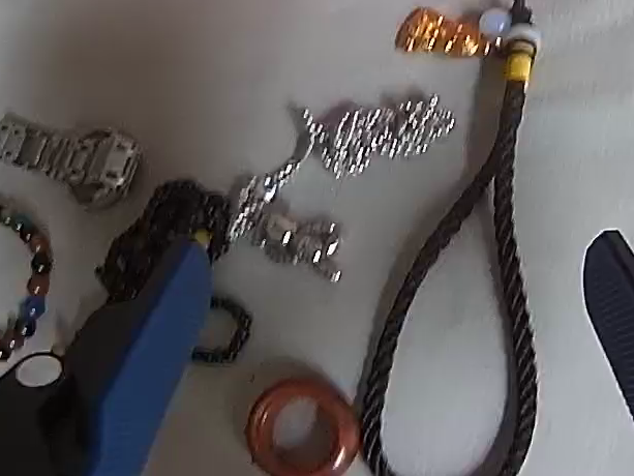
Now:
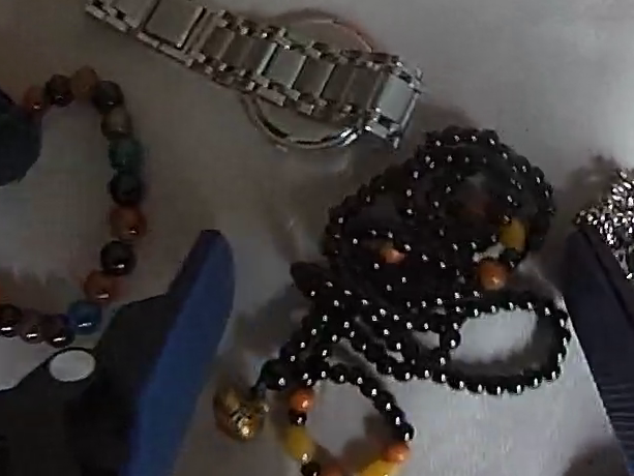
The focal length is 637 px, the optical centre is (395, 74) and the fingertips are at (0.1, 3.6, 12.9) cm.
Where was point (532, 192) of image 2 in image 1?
[212, 210]
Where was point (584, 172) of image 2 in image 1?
[232, 187]
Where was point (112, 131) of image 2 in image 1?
[18, 228]
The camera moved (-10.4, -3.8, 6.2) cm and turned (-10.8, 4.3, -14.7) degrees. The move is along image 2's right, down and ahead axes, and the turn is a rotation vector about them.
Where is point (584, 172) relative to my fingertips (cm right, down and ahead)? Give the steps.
Match in image 1: (232, 187)
Lens distortion: small
With the camera's turn undone = (232, 187) rotated by (10.8, -4.3, 14.7) degrees = (174, 17)
Shift in x = 174 - 584 = -410 px
Pixels from centre = 174 - 395 = -221 px
Depth = (focal length * move right - pixels from centre * move ahead) / shift = (637 * (-10.4) - (-221) * 6.2) / (-410) = (-6624.8 - (-1370.2)) / (-410) = -5254.6 / (-410) = 12.8 cm
Right of the camera ~ 4.0 cm
Down from the camera ~ 2.0 cm
From the fingertips = (right, down, depth) - fingertips = (4.0, 2.0, 12.8) - (0.1, 3.6, 12.9) = (3.9, -1.6, -0.1) cm
Is that point where the fingertips would close? maybe
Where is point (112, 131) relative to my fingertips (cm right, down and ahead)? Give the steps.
Match in image 1: (18, 228)
Lens distortion: too large to triangulate
Depth ~ 13.6 cm
Right of the camera ~ -6.5 cm
Down from the camera ~ 1.3 cm
From the fingertips = (right, down, depth) - fingertips = (-6.5, 1.3, 13.6) - (0.1, 3.6, 12.9) = (-6.6, -2.3, 0.7) cm
Is that point where the fingertips would close? no
